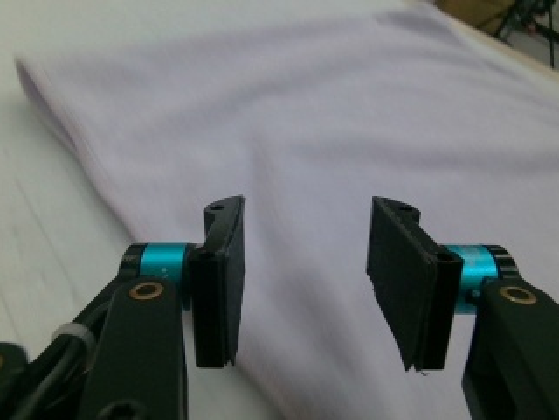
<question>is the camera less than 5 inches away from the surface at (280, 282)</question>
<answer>no</answer>
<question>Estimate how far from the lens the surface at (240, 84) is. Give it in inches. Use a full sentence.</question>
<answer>The camera sees the surface at (240, 84) at a depth of 9.8 inches.</answer>
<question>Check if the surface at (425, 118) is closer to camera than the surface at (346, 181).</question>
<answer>no</answer>
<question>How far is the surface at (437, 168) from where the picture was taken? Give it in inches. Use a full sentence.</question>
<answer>Seen from the camera, the surface at (437, 168) lies at a depth of 9.1 inches.</answer>
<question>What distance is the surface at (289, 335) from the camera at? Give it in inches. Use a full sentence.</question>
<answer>The surface at (289, 335) appears at a camera distance of 5.5 inches.</answer>
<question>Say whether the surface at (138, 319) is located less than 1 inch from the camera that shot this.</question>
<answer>no</answer>
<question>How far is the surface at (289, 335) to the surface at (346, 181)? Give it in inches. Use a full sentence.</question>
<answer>The direct distance between the surface at (289, 335) and the surface at (346, 181) works out to 3.8 inches.</answer>
